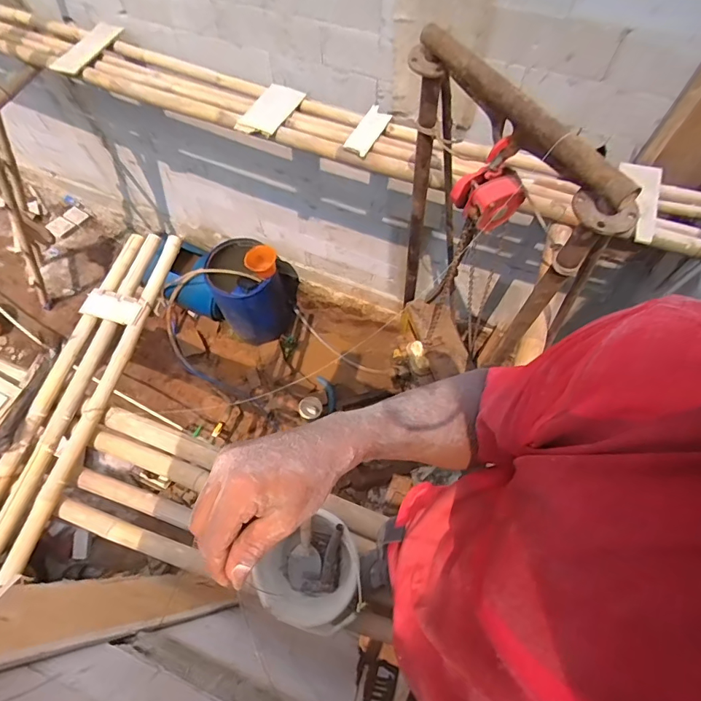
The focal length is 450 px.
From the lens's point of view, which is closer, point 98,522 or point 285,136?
point 98,522

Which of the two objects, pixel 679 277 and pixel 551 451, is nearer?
pixel 551 451

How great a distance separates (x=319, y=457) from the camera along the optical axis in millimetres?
322

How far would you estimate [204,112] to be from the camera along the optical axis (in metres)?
2.38

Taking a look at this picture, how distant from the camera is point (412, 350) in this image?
273.0cm

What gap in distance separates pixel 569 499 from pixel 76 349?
5.797 ft

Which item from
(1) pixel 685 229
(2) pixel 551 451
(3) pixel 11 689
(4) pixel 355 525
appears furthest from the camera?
(1) pixel 685 229

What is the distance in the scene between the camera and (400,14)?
2.02 metres

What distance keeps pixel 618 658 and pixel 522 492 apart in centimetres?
9.3

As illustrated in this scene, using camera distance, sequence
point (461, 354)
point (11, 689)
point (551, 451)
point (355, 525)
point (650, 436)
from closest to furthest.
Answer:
point (650, 436) < point (551, 451) < point (11, 689) < point (355, 525) < point (461, 354)

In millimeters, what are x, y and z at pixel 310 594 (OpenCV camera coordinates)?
(-119, 720, 1332)

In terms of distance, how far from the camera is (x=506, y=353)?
1.81 m

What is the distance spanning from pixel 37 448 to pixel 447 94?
181.6 centimetres

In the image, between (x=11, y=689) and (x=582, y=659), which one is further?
(x=11, y=689)

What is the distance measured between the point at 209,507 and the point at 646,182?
2.39 meters

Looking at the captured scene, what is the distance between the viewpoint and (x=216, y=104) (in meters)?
2.38

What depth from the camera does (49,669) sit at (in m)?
0.65

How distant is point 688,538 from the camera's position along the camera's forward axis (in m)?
0.19

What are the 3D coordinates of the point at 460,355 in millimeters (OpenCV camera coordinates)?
(645, 32, 2661)

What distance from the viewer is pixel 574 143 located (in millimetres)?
1042

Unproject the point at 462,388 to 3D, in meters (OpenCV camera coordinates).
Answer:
(0.107, 0.036, 0.434)

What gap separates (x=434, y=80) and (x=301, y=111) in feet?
3.81

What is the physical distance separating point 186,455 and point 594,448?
1.52m
